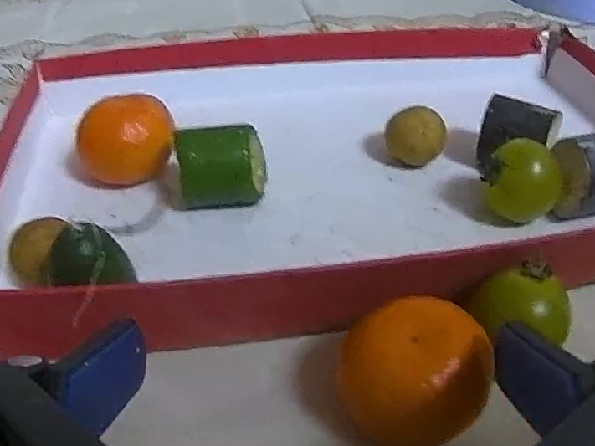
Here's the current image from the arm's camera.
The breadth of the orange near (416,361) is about 4.3 centimetres.
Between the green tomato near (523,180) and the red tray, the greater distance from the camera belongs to the green tomato.
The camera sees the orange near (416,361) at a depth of 15.3 centimetres.
